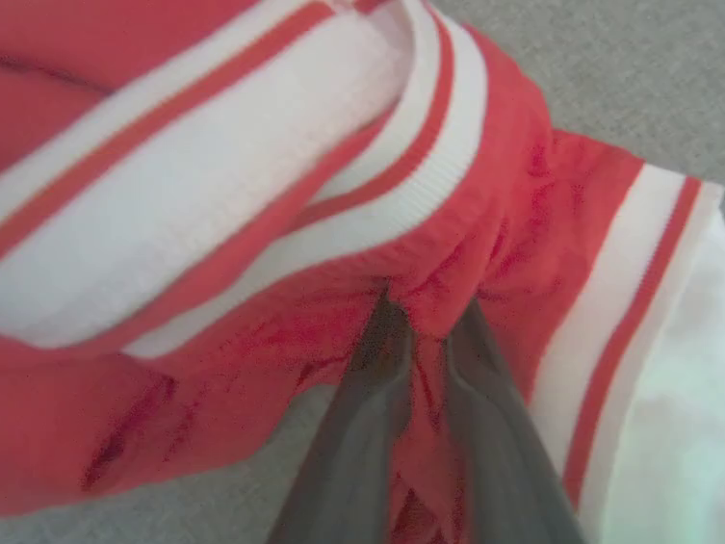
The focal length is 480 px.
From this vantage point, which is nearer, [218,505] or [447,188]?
[447,188]

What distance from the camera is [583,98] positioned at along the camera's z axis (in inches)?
4.20

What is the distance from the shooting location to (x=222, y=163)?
0.204ft

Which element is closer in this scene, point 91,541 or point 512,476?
point 512,476

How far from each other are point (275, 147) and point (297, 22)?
20 mm

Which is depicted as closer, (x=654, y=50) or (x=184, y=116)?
(x=184, y=116)

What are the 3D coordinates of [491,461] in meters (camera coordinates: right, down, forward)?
(0.017, 0.025, 0.062)

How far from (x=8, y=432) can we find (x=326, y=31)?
0.083 meters

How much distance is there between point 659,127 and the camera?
106 mm

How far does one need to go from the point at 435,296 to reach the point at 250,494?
62 millimetres

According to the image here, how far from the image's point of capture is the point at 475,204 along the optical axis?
70 mm

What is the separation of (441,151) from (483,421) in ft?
0.127

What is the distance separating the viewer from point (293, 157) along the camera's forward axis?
0.063m

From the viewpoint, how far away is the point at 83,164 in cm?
6.4

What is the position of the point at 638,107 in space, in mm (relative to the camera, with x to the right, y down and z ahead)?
(66, -40, 106)

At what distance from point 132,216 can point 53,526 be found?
0.088 m

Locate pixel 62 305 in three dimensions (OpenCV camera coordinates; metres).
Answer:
(-0.038, 0.004, 0.065)

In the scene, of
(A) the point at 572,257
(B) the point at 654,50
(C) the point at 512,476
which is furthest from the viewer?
(B) the point at 654,50

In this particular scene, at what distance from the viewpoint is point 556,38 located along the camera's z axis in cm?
10.8

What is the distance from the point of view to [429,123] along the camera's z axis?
64mm

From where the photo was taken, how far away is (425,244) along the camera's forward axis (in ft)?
0.235

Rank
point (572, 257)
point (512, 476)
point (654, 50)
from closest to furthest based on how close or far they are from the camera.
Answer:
1. point (512, 476)
2. point (572, 257)
3. point (654, 50)
